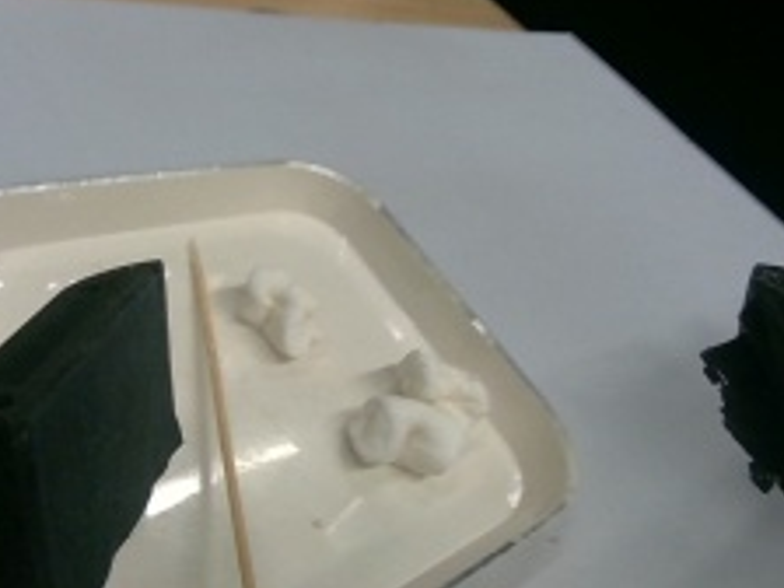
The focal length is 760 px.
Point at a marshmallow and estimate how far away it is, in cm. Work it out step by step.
Pixel: (274, 306)
Opposite edges: (250, 284), (312, 341)
Size in pixels = √((312 − 250)² + (341 − 284)²) = 84 px
Actual size ≈ 2.6 cm
Distance = focal length × actual size / size in pixels = 760 × 2.6 / 84 = 23.5 cm
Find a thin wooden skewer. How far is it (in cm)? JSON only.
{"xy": [197, 271], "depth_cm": 24.1}
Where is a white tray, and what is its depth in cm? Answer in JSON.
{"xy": [372, 537], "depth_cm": 20.3}
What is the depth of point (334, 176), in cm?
28.2
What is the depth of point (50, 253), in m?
0.22
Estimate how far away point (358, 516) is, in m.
0.20
